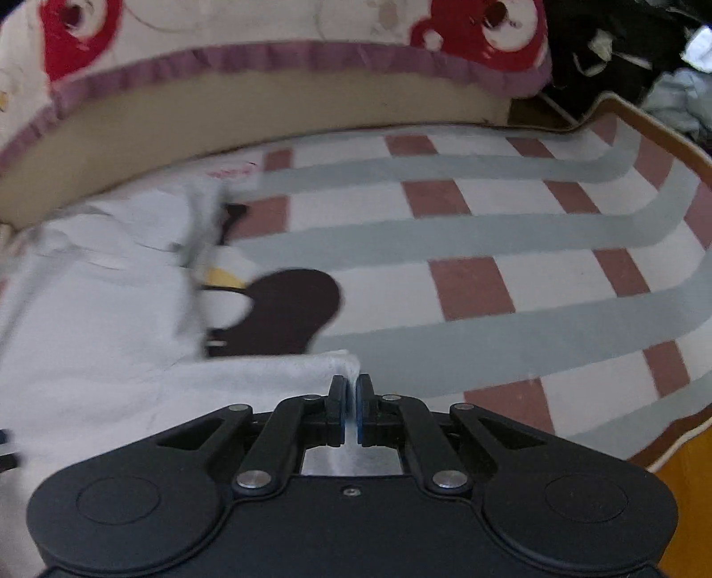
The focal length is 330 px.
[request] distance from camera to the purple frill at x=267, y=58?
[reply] 344 mm
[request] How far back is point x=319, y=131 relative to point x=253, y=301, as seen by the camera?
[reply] 170 mm
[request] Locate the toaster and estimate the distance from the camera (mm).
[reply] toaster not found
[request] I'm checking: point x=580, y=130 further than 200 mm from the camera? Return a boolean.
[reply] true
